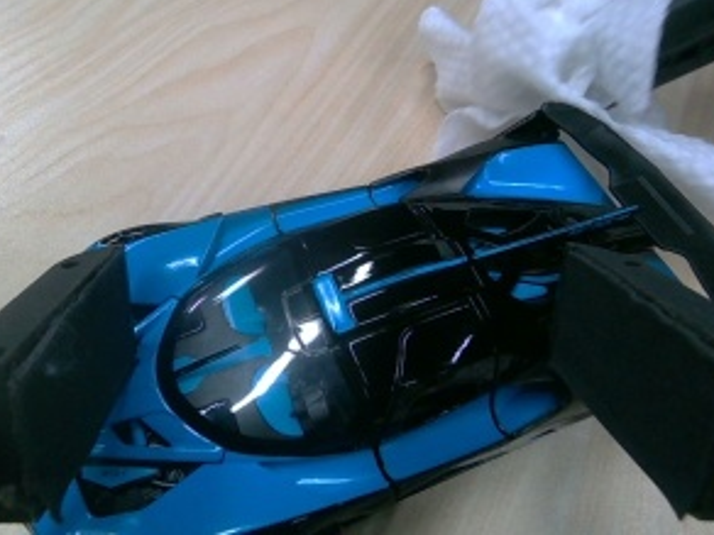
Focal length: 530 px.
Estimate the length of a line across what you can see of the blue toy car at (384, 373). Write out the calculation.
Actual size: about 6.3 cm
Edge pixels: (331, 193), (419, 490)
Apparent size = sqrt((419 - 331)^2 + (490 - 193)^2) = 310 px
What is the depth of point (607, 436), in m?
0.121
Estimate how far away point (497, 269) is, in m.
0.102
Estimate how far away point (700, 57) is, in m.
0.136
